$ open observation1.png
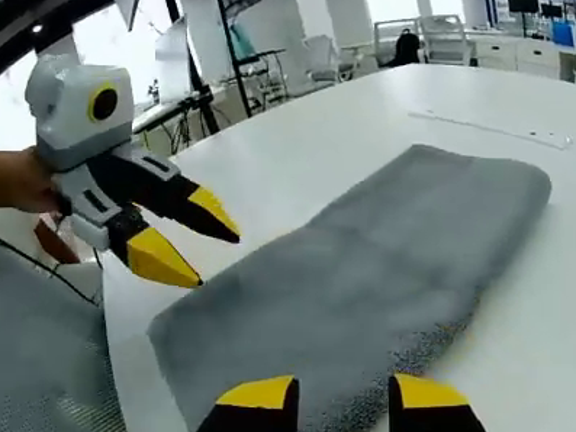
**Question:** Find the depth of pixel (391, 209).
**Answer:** 26.0 centimetres

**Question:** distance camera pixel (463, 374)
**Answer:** 13.7 centimetres

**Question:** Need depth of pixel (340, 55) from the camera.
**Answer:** 356.3 centimetres

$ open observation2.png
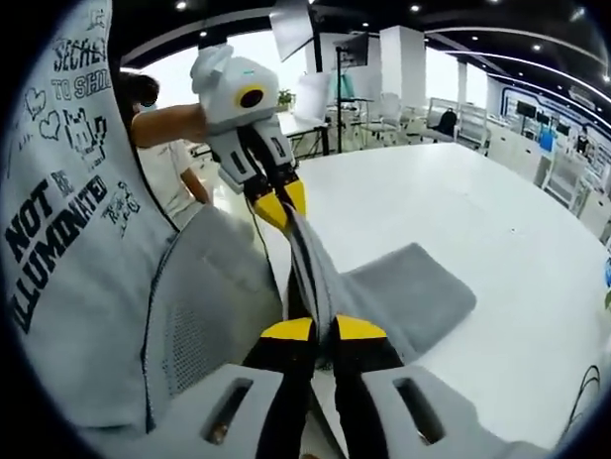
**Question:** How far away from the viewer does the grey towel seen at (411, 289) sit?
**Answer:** 29.9 centimetres

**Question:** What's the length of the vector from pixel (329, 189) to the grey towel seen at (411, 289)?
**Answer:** 37.8 centimetres

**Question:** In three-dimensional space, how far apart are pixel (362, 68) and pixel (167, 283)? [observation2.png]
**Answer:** 558.6 centimetres

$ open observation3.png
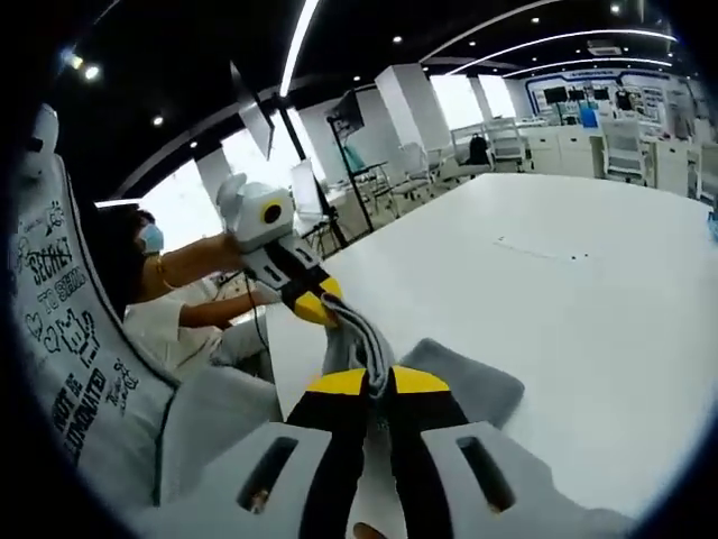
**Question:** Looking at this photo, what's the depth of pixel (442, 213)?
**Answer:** 83.1 centimetres

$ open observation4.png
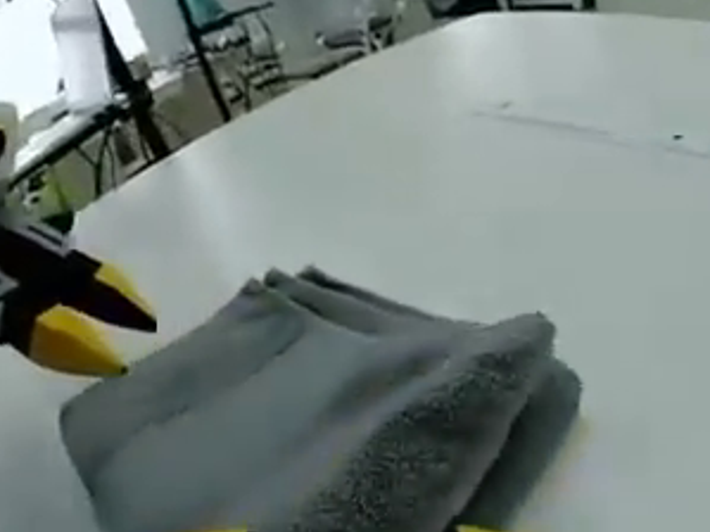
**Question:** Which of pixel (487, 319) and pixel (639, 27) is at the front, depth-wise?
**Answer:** Pixel (487, 319)

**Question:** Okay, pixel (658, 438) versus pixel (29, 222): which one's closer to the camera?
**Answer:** Pixel (658, 438)

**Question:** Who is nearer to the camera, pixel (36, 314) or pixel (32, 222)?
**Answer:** Pixel (36, 314)

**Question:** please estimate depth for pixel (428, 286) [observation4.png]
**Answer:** 30.4 centimetres

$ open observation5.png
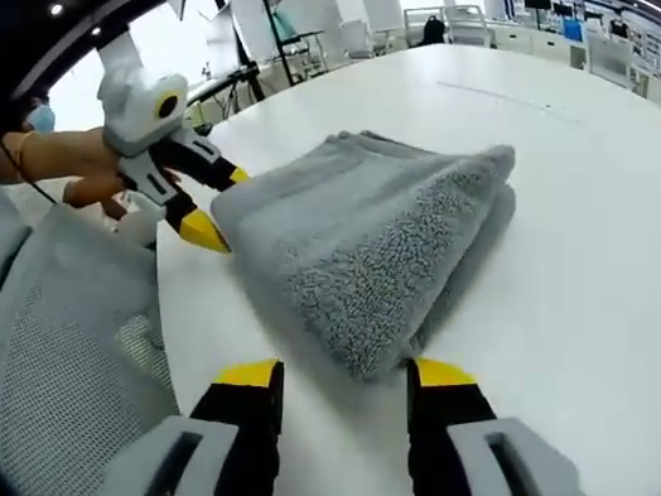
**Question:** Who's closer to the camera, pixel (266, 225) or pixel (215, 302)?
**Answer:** Pixel (266, 225)

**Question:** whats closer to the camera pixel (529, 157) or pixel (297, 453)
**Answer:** Pixel (297, 453)

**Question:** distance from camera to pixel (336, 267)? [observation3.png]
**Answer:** 77.3 centimetres

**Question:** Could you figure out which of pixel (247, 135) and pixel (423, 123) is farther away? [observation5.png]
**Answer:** Pixel (247, 135)

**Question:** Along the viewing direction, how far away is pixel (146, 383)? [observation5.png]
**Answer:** 15.9 centimetres

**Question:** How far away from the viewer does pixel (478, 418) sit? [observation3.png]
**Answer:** 21.7 centimetres

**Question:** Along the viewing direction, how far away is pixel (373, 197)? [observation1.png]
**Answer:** 28.2 centimetres

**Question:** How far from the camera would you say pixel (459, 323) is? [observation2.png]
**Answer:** 23.0 centimetres

